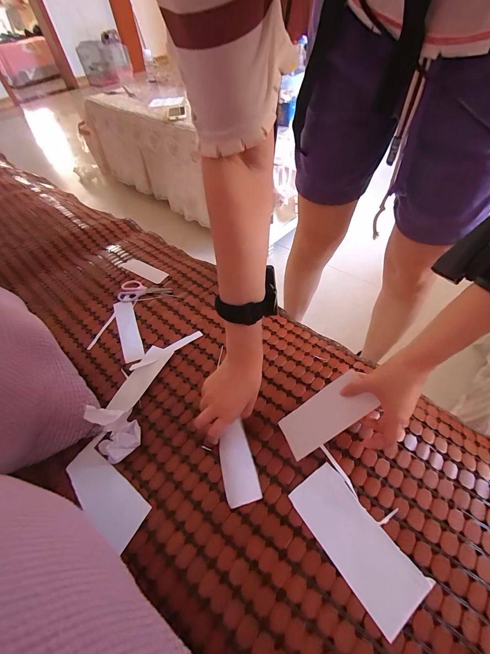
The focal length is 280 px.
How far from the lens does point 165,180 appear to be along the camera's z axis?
143.7cm

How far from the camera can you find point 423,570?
30.1 centimetres

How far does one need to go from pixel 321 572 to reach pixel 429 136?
21.87 inches

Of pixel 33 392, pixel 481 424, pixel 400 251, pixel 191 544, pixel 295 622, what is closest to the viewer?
pixel 295 622

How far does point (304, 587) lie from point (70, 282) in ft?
2.343

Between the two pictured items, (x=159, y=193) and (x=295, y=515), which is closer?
(x=295, y=515)

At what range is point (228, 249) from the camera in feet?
0.941

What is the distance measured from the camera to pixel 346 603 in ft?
0.942

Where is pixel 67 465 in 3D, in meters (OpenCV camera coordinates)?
(-0.249, 0.195, 0.389)

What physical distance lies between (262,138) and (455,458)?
1.503 ft

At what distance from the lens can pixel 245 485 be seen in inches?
14.09

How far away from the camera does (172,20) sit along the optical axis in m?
0.189

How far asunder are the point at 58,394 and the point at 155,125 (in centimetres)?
131.8

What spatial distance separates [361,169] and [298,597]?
58.6 centimetres

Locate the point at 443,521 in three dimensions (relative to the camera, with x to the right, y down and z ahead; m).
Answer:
(0.238, 0.233, 0.330)

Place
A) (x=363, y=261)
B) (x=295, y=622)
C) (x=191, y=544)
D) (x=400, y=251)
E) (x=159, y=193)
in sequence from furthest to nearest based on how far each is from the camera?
(x=159, y=193)
(x=363, y=261)
(x=400, y=251)
(x=191, y=544)
(x=295, y=622)

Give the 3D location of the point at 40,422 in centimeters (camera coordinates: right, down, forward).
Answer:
(-26.5, 12.4, 35.8)

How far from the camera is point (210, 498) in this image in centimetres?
35.6

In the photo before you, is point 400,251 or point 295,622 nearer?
point 295,622

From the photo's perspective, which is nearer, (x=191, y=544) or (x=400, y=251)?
(x=191, y=544)

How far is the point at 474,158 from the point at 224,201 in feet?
1.162

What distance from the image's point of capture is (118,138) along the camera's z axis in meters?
1.457

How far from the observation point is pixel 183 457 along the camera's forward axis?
15.54 inches
